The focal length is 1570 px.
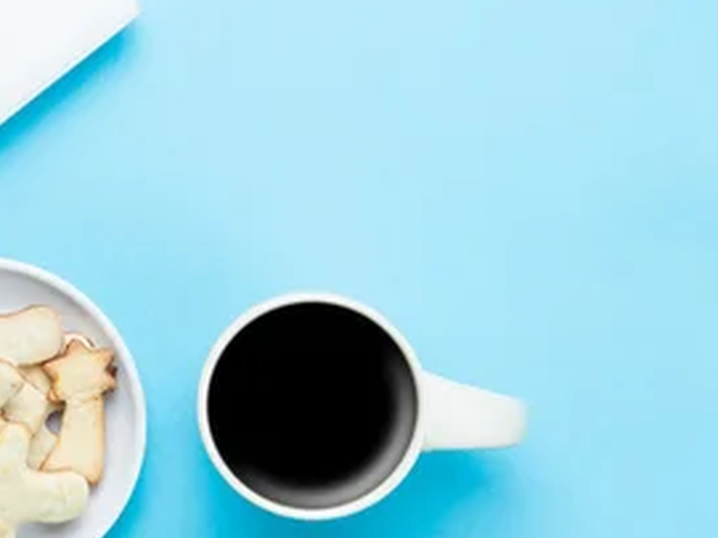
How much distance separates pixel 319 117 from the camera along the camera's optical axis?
87 cm

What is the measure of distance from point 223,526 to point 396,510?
10cm

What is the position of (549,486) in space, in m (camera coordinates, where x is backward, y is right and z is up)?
(-0.89, 0.11, -0.12)

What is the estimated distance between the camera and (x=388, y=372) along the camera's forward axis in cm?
76

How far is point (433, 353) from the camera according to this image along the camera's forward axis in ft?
2.88

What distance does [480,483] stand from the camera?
2.89ft

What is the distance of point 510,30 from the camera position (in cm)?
88

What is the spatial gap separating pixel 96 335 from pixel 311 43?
20cm

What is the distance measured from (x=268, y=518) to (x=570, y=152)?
0.26m

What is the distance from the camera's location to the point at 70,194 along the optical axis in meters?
0.85

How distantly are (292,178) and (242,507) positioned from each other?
0.60 ft

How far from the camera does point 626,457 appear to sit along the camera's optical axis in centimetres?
89

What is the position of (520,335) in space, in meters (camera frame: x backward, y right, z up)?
(-0.88, 0.09, -0.04)

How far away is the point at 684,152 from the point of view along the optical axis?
892 mm

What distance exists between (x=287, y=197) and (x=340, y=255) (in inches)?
1.7

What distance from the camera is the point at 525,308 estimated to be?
0.88m

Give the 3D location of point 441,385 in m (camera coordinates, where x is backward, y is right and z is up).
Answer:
(-0.76, 0.04, -0.06)

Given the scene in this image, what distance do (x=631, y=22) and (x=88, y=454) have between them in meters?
0.38
